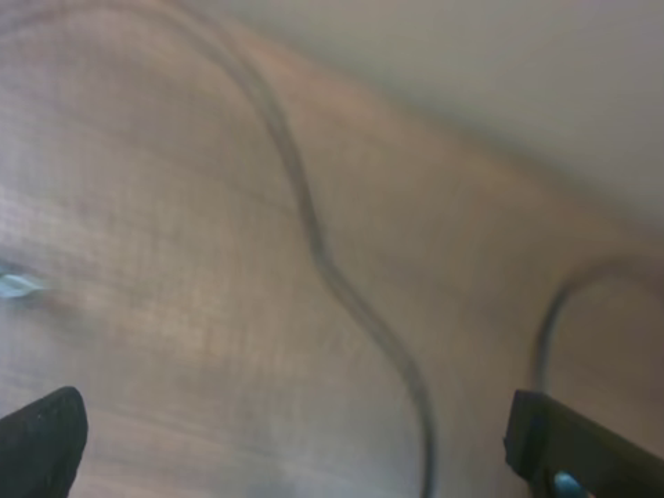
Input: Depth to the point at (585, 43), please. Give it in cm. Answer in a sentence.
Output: Relative to the camera, the point at (585, 43) sits at a depth of 24.0 centimeters.
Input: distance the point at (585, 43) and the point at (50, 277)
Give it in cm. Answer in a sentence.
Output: From the point at (585, 43) to the point at (50, 277) it is 28.2 centimeters.
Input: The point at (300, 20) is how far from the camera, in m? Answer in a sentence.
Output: The distance between the lens and the point at (300, 20) is 0.258 meters.
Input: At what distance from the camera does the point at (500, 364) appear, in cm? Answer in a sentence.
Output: In camera coordinates, the point at (500, 364) has a depth of 26.2 centimeters.
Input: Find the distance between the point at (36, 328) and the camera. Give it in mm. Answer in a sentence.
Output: The camera sees the point at (36, 328) at a depth of 170 millimeters.
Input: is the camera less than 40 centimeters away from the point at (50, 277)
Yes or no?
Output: Yes
